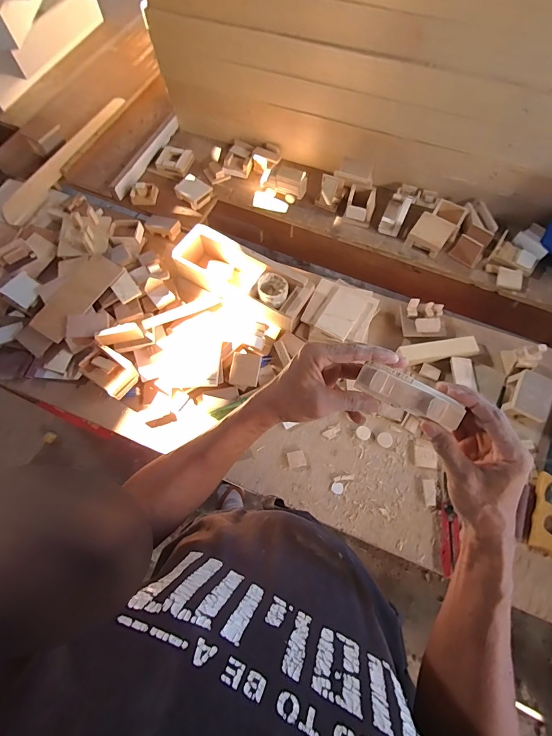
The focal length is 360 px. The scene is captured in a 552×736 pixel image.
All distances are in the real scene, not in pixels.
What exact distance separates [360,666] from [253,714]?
0.11m

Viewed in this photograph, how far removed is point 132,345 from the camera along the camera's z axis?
785mm

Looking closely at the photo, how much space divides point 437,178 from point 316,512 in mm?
823

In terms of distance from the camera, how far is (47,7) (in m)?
1.02

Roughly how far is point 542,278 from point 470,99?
42.3cm

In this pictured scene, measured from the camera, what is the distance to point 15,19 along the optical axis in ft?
2.94

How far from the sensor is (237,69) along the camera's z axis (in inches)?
33.36

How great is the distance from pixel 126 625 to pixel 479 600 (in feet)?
1.03

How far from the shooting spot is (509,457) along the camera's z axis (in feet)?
1.07

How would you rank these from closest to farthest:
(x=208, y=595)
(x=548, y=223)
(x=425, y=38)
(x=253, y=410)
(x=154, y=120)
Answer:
(x=208, y=595) < (x=253, y=410) < (x=425, y=38) < (x=548, y=223) < (x=154, y=120)

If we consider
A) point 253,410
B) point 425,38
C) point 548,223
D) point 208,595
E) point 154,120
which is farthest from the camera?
point 154,120

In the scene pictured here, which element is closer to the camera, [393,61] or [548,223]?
[393,61]

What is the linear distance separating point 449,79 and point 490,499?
81.4cm

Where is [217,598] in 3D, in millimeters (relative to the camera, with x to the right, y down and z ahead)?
(-43, 169, 261)

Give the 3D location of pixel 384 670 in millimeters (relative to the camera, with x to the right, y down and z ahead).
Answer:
(87, 241, 283)

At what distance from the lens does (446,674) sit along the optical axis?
340 mm

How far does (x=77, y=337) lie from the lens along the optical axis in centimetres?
76.7

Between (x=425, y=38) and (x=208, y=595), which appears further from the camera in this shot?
(x=425, y=38)

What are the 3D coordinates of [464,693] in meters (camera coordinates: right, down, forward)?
(0.170, 0.294, 0.321)

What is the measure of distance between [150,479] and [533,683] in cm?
157.8

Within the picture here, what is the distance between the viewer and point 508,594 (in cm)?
33.0

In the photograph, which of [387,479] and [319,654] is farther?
[387,479]

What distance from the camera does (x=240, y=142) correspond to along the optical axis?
39.23 inches
